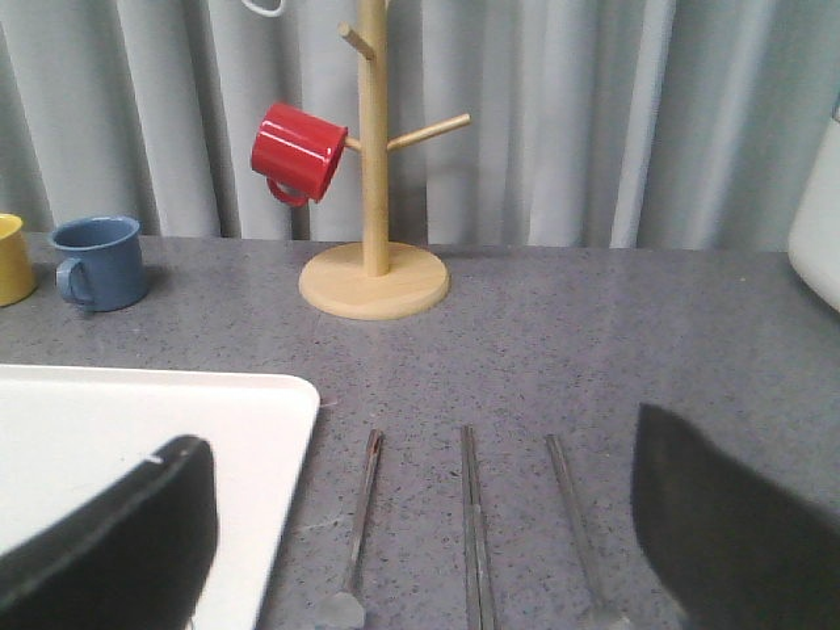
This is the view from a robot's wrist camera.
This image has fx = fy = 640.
### fingers -> the spoon near [339, 610]: lateral, vertical, depth?
A: 44 mm to the left; 198 mm up; 161 mm forward B: 44 mm to the right; 198 mm down; 161 mm forward C: 44 mm to the right; 198 mm up; 161 mm forward D: 44 mm to the left; 198 mm down; 161 mm forward
D

### Lateral offset, tool tip to the white plate near [76, 425]?
A: 242 mm to the left B: 242 mm to the right
A

### The white plate near [76, 425]: how far in front of the fingers, along the direction the hand points?
A: 296 mm B: 963 mm C: 1737 mm D: 534 mm
A

